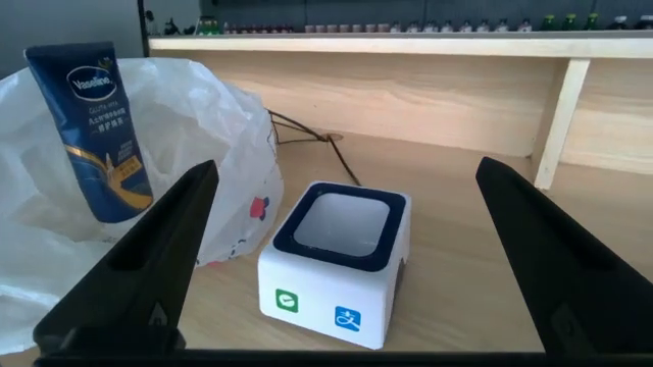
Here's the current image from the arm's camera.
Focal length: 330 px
Of the dark blue tube and the bottle at column 622, row 18, how many sit further right in the photo than the bottle at column 622, row 18: one or none?
a) none b) one

a) none

If a spotlight crossed the photo starting at the right edge, would it light the bottle at column 622, row 18 after or before lighting the centre?
a) after b) before

b) before

In a depth visualization where nearer surfaces are drawn brighter, which would appear darker, the bottle at column 622, row 18 or the dark blue tube?
a) the bottle b) the dark blue tube

a) the bottle

If the camera had to face away from the dark blue tube, which way would it rotate, right or left?
a) left b) right

b) right

A shout from the camera bounces off each object. Which of the bottle at column 622, row 18 or the dark blue tube sends its echo back quicker?
a) the dark blue tube b) the bottle

a) the dark blue tube

